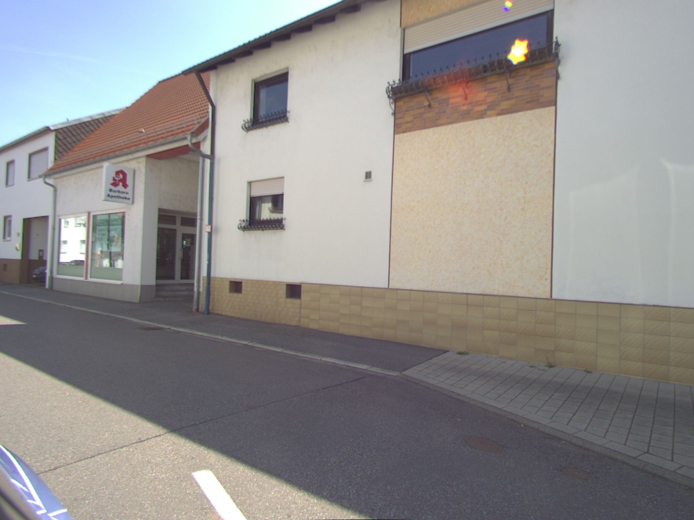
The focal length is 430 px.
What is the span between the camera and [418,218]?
334 inches

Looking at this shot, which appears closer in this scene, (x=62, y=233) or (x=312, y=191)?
(x=312, y=191)

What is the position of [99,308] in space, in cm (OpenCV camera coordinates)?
(-802, 153, 1445)

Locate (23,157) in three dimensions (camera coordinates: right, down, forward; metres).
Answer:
(-17.20, -5.33, 23.85)

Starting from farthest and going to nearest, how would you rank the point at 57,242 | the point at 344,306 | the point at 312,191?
the point at 57,242 → the point at 312,191 → the point at 344,306

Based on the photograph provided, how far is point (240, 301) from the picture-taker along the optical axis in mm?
11802

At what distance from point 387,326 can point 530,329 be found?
282 cm

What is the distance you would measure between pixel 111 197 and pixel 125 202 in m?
0.48

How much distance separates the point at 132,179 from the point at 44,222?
1210cm

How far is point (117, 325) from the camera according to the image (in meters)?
10.9

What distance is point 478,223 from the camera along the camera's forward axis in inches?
302

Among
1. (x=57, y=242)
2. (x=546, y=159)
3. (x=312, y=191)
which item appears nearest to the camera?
(x=546, y=159)

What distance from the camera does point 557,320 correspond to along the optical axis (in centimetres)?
677

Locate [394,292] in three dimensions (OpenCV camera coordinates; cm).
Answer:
(98, 63, 869)

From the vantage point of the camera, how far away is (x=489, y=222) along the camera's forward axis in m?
7.54

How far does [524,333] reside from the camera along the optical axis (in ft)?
23.1

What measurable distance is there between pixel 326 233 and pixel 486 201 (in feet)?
12.5

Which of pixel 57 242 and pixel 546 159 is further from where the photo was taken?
pixel 57 242

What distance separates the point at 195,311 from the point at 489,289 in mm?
8854

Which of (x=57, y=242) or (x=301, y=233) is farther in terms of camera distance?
(x=57, y=242)

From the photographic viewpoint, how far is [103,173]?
17.5 m

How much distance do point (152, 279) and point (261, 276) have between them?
6.42 m

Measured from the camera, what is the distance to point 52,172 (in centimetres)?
2003
